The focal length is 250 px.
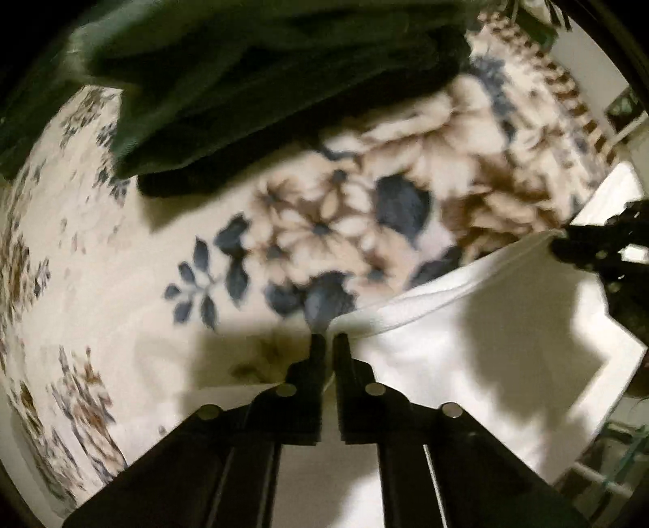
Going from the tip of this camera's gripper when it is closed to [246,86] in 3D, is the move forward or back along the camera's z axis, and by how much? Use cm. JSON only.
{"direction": "back", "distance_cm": 3.9}

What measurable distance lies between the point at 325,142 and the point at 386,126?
2.39 inches

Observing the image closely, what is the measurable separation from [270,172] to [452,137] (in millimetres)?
176

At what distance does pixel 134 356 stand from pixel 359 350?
0.741ft

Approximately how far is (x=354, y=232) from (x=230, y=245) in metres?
0.103

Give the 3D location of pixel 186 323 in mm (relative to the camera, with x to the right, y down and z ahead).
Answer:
(-123, 44, 190)

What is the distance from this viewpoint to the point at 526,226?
0.557ft

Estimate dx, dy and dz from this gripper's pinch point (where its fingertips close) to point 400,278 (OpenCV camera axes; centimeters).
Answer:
(5.7, -3.1, 5.4)

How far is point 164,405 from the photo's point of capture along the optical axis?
0.180m

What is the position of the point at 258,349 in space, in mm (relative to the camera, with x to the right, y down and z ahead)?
(-53, 60, 184)

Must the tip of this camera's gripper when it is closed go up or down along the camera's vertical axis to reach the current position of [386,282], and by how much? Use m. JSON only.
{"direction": "up", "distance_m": 0.028}

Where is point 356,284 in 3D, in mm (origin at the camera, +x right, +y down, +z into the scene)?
(22, 8, 186)

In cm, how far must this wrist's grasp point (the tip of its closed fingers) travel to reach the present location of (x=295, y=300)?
6.3

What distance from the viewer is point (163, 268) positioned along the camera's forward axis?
0.197 meters

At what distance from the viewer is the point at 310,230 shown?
193mm

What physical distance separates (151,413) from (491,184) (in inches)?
15.98

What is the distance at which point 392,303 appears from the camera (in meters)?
0.175

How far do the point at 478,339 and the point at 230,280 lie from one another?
0.696ft

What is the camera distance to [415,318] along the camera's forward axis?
174mm

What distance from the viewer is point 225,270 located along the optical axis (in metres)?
0.193

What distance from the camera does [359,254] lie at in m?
0.189

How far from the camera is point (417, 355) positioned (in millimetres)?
173
